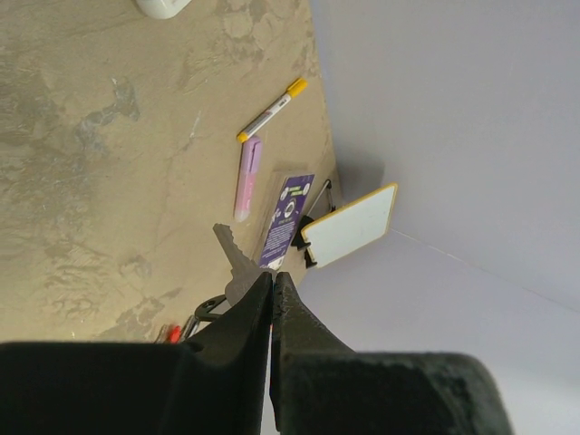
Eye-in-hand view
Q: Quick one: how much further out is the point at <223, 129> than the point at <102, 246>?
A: 7.5cm
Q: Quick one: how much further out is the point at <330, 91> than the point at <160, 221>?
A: 20.9cm
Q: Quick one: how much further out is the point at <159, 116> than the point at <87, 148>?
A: 4.4cm
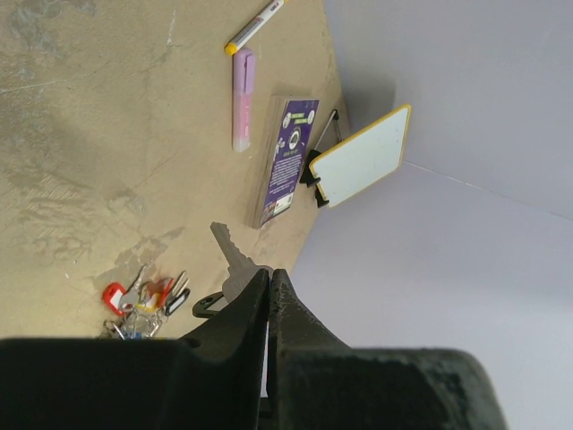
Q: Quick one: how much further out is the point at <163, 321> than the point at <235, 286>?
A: 29.8cm
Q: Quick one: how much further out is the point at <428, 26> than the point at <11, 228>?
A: 22.9cm
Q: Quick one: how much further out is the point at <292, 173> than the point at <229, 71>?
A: 22.2cm
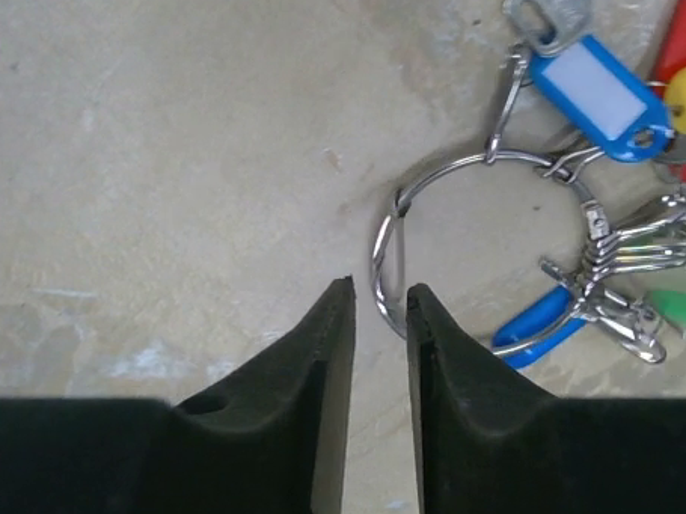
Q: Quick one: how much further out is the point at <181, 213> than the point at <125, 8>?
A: 3.1cm
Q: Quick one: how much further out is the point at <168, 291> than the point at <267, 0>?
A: 4.3cm
